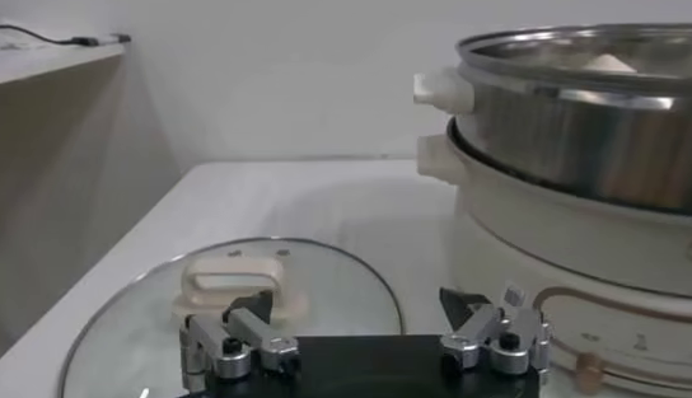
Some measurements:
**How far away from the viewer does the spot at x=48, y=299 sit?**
roughly 0.919 m

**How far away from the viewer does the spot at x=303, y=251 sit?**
roughly 0.470 m

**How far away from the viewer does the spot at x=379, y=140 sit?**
roughly 0.712 m

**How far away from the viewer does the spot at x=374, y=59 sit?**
roughly 0.652 m

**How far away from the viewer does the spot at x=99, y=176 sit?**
roughly 0.771 m

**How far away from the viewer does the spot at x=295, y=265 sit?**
roughly 0.448 m

